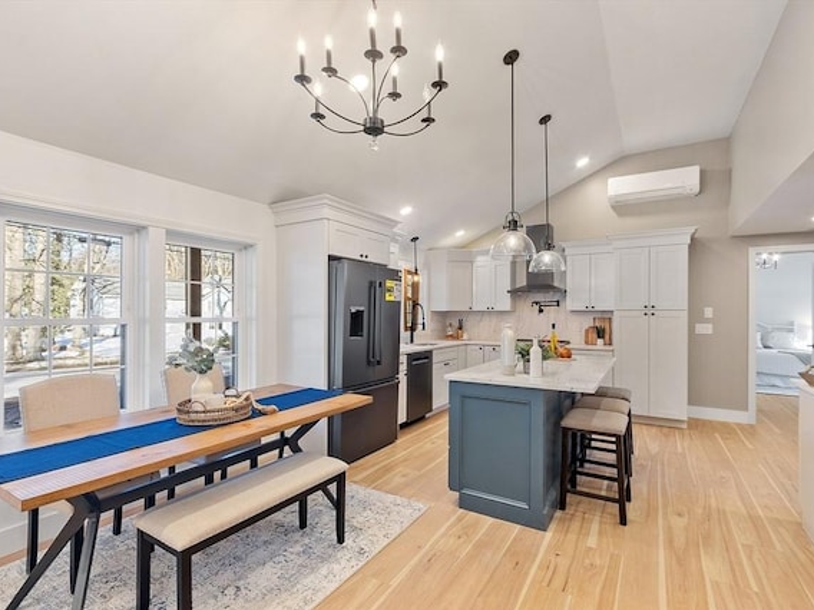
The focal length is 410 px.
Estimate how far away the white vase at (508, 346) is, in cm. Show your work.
Edge pixels: (508, 323), (508, 375)
Real size ≈ 37.3 cm
Apparent size = 375 - 323 = 52 px
Depth = focal length * real size / apparent size = 410 * 37.3 / 52 = 294.1 cm
